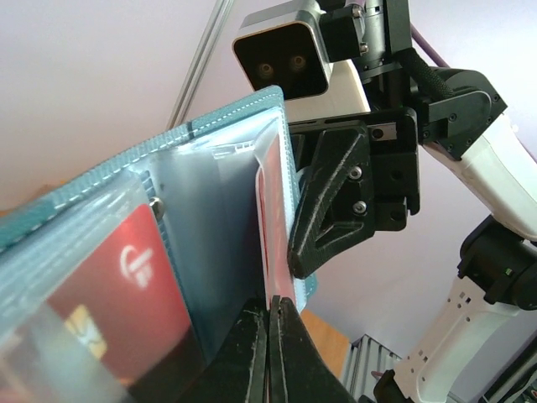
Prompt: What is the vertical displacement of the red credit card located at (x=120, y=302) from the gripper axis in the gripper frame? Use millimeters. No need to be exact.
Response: Up by 18 mm

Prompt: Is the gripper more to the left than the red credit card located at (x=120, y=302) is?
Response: No

